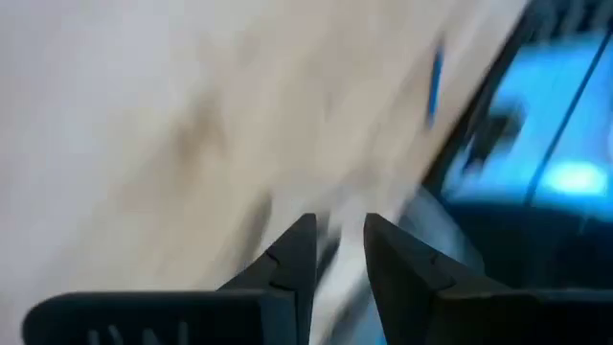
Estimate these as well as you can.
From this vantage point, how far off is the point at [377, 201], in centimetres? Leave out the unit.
32.8
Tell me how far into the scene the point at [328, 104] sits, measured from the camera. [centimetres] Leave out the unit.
28.4
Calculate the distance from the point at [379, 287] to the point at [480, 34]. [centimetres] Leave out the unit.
40.8
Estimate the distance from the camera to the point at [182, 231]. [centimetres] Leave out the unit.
23.4
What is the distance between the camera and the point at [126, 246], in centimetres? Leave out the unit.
21.7
